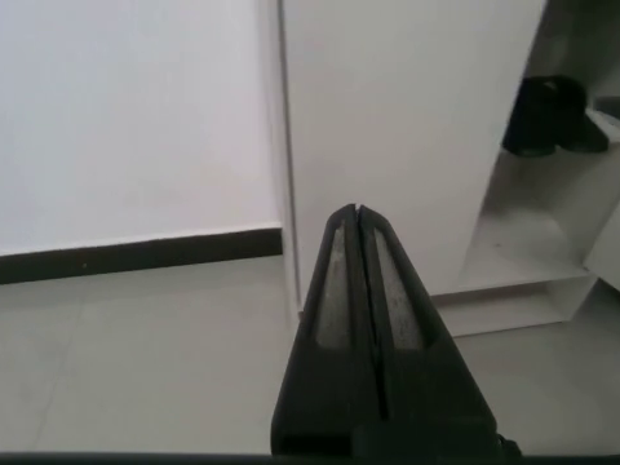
Question: Checking: how far is point [557, 286] from my camera right now? Measure in millimetres. Leave out the unit.
Answer: 587

Question: Depth to point [611, 354], please. Measure in millimetres. Leave out the unit.
Answer: 554

Question: camera distance: point [252, 140] less than point [429, 240]? Answer yes or no.
Answer: No.

Question: Tell me how far into the scene point [606, 430] sits, measured from the camera. Measure in millimetres. Leave out the unit.
Answer: 485

Question: Can you tell how far point [226, 182] is from the camera? Measure in millimetres. Leave out the unit.
Answer: 587

